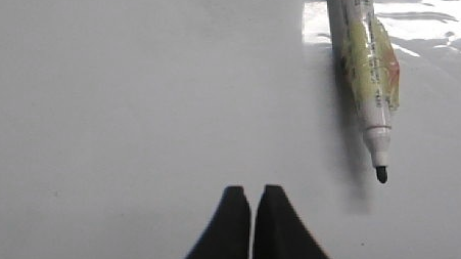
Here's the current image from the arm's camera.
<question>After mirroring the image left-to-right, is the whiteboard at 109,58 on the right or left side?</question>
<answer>right</answer>
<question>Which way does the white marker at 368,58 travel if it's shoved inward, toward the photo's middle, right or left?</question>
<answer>left</answer>
